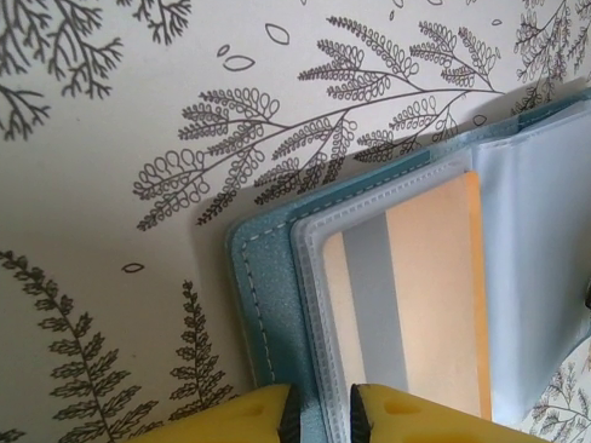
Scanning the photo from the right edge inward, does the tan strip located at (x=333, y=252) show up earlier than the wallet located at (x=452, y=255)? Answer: No
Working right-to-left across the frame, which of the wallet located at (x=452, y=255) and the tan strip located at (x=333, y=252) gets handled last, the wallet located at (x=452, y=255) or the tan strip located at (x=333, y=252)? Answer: The tan strip
